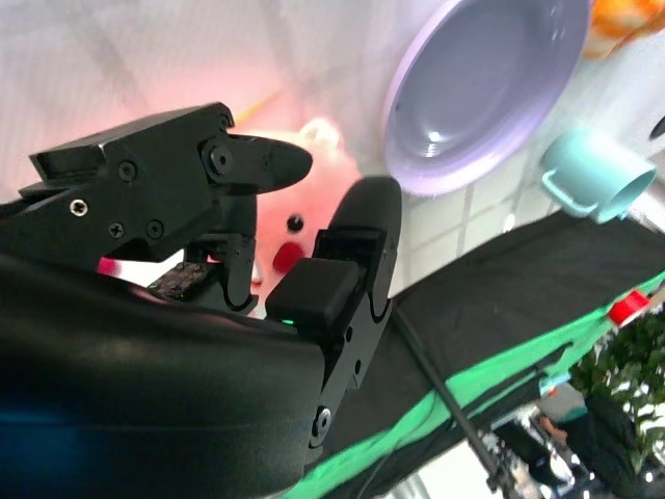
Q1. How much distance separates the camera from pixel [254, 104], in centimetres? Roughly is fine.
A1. around 26cm

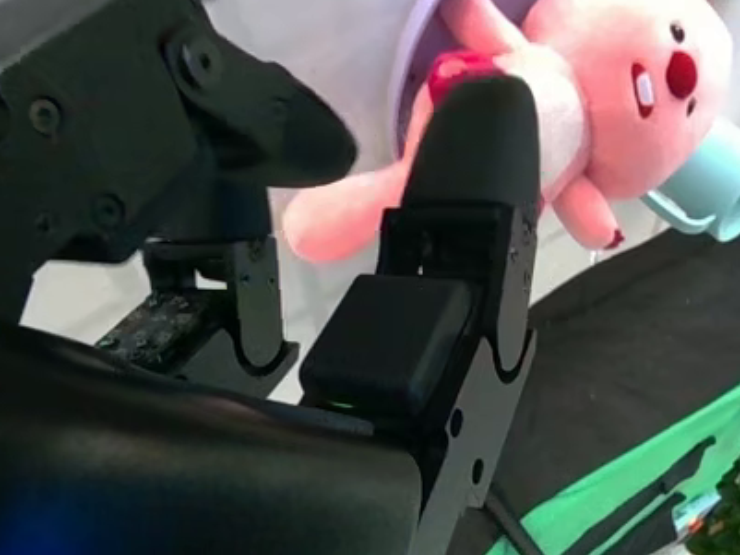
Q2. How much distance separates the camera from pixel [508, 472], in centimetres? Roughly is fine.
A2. around 83cm

